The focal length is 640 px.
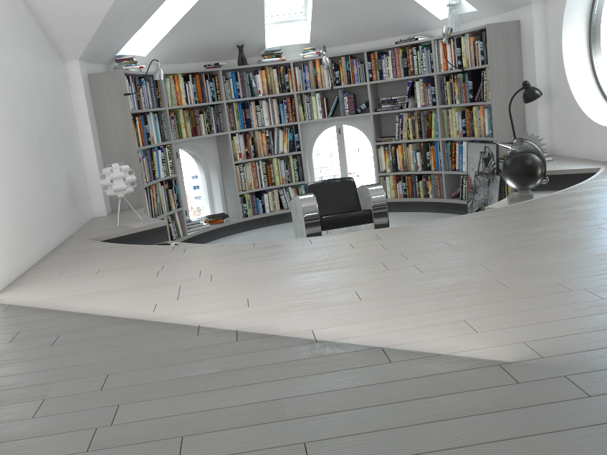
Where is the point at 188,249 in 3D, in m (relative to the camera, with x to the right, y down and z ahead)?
(-0.75, 0.14, 4.08)

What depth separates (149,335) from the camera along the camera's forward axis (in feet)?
8.34

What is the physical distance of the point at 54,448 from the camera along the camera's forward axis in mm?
1730

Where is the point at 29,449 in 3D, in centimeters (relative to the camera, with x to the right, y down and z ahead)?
(-76, 61, 174)

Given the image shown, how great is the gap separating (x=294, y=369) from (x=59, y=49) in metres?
4.58

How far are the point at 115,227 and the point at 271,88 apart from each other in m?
3.43

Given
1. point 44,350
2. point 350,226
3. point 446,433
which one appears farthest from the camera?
point 350,226

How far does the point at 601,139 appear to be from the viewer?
559 centimetres

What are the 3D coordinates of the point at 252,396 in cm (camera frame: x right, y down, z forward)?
(-15, 51, 190)

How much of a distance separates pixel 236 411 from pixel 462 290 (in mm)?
1207

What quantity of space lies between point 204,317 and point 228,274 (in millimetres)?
656

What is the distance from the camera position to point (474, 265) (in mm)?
2974

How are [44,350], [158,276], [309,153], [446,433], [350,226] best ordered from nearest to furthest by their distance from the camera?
[446,433], [44,350], [158,276], [350,226], [309,153]

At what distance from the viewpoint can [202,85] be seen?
7571 mm

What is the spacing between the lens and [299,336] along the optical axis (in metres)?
2.34

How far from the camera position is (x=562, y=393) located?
5.64ft

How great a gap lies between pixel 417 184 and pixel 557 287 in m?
5.49

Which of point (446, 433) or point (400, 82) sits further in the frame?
point (400, 82)

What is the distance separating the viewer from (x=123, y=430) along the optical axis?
1782mm

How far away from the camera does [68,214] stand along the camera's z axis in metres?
5.20

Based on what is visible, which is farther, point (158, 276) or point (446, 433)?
point (158, 276)

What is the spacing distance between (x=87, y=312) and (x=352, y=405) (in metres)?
1.65
